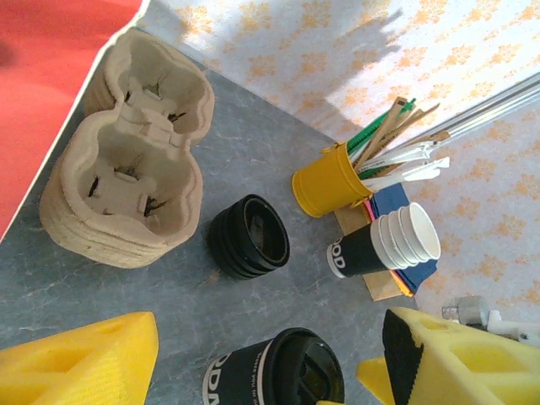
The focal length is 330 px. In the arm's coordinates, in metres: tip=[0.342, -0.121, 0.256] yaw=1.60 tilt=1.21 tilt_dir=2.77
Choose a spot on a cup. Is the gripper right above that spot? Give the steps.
Cup: pixel (291, 369)
Spot straight below the gripper: (31, 383)
Error right in the image ≈ 0.142 m
Error up in the image ≈ 0.011 m
Image right, in the arm's axes = (cos(yaw), sin(yaw)) = (cos(1.60), sin(1.60)) = (-0.029, 1.000)
Image up, in the arm's axes = (-sin(yaw), cos(yaw)) = (-1.000, -0.029)
Move = error right × image right + error up × image up = 0.142 × (-0.029, 1.000) + 0.011 × (-1.000, -0.029) = (-0.015, 0.142) m
New position = tip + move = (0.342, -0.121) + (-0.015, 0.142) = (0.327, 0.021) m
Length of the move = √((-0.015)² + 0.142²) = 0.143 m
Lined up (within 0.02 m)? 0.143 ≥ 0.02, so no
